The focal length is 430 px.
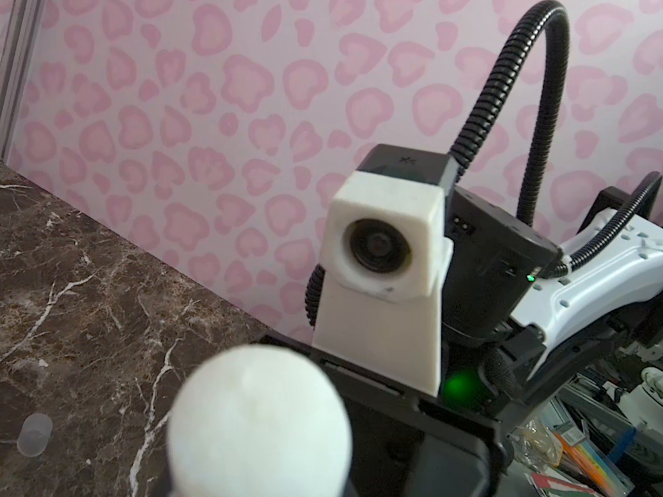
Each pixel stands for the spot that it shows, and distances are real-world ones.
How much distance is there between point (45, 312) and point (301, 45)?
0.507m

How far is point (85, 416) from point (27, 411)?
0.056 m

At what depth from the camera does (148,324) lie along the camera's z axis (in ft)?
1.868

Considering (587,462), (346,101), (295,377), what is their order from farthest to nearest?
(587,462) → (346,101) → (295,377)

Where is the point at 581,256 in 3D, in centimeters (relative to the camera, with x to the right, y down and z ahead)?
(18.3, 0.4, 36.8)

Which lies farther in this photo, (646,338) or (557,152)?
(557,152)

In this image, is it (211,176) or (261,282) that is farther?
(261,282)

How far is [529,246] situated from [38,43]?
2.622 feet

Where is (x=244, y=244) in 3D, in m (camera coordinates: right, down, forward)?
(-0.162, -0.007, 0.761)

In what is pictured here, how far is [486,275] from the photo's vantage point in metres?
0.223

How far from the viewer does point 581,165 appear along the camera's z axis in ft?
2.309

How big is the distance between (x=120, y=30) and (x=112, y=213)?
0.303 m

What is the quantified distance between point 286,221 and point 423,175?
61.3 centimetres

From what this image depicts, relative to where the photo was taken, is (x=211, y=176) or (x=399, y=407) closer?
(x=399, y=407)

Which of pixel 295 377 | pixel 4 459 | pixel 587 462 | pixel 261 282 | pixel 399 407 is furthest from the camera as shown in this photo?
pixel 587 462

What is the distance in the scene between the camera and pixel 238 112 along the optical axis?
68.4cm

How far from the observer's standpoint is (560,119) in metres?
0.683

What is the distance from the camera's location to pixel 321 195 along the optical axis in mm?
729

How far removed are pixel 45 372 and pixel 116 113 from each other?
437mm

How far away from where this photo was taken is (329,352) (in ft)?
0.583

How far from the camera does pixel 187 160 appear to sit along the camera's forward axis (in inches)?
28.01

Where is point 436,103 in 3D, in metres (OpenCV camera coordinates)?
(0.152, -0.207, 0.679)

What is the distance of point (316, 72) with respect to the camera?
663mm
